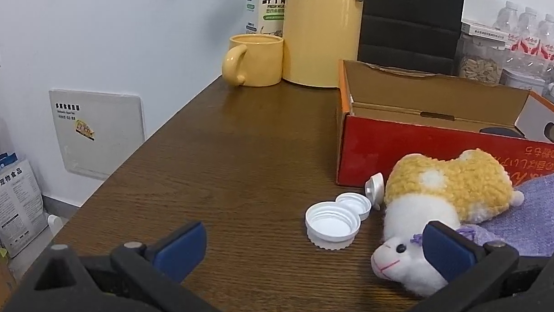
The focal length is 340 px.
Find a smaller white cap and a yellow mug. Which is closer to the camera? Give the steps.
Smaller white cap: at (376, 184), depth ~ 27.9 cm
Yellow mug: at (252, 61), depth ~ 54.4 cm
Compare the depths: 27.9 < 54.4
Answer: smaller white cap
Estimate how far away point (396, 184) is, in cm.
24.6
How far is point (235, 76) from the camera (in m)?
0.518
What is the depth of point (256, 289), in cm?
20.1
